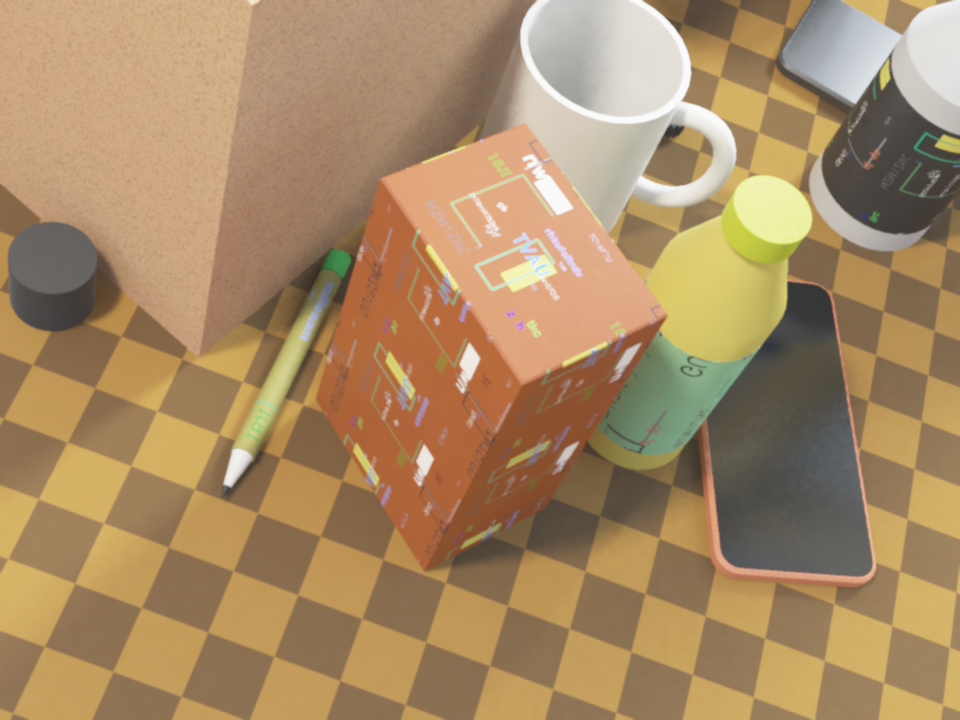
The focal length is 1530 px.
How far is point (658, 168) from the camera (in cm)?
77.0
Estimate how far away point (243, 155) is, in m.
0.546
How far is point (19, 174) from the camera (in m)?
0.658
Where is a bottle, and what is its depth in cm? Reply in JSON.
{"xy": [706, 321], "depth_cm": 58.0}
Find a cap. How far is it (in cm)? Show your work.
Position in the image: (52, 276)
Endpoints: (52, 222), (52, 331)
Size in the image = 331 − 222 = 109 px
Actual size ≈ 4.6 cm
Depth = focal length × actual size ÷ size in the image = 1530 × 4.6 ÷ 109 = 64.6 cm
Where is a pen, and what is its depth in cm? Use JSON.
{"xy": [286, 366], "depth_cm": 65.2}
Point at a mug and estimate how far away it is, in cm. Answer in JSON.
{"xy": [608, 80], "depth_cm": 72.7}
